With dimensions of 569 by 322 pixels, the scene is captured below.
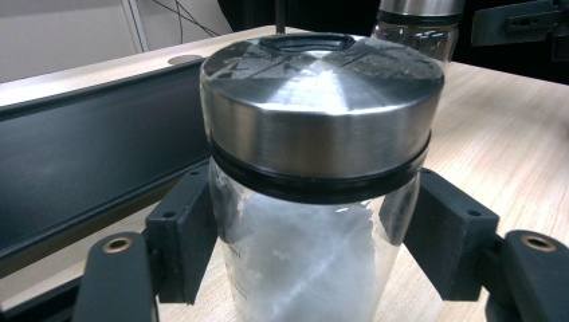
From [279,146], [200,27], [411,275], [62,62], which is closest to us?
[279,146]

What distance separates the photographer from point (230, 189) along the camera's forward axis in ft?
0.239

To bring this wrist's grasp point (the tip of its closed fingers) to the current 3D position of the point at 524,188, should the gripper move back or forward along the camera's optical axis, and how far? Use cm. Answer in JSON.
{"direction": "forward", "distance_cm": 11.1}

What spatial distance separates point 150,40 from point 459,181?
1311 mm

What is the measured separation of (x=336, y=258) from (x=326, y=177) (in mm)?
22

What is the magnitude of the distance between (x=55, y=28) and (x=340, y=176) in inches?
50.97

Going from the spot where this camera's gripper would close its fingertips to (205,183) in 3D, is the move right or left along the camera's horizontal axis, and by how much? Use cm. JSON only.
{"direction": "left", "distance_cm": 3.3}

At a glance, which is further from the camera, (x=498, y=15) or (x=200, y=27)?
(x=200, y=27)

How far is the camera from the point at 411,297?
160 mm

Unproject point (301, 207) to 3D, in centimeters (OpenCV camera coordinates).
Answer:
(0.4, 1.0, 6.6)

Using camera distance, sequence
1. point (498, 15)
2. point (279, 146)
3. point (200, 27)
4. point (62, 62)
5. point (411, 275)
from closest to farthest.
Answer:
point (279, 146)
point (411, 275)
point (498, 15)
point (62, 62)
point (200, 27)

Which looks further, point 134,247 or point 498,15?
point 498,15

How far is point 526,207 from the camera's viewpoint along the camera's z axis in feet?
0.688

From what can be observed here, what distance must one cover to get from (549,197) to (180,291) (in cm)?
26.5

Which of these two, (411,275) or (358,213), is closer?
(358,213)

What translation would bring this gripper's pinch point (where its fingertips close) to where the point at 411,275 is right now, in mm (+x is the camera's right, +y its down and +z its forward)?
(65, 60, 57)

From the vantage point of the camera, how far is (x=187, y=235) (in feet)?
0.240

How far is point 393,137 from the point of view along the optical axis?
0.197 ft

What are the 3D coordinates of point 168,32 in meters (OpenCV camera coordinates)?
(-0.501, -0.558, 1.256)

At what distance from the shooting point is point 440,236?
79 millimetres

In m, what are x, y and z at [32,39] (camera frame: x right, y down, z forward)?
(-0.828, -0.402, 0.954)

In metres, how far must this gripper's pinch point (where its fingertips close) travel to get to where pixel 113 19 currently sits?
1.295

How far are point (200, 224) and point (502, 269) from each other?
0.075 m

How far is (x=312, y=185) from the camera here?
6.3 cm

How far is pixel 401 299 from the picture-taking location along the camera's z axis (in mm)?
160

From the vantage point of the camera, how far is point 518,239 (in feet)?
0.211

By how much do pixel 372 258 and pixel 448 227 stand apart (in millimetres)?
22
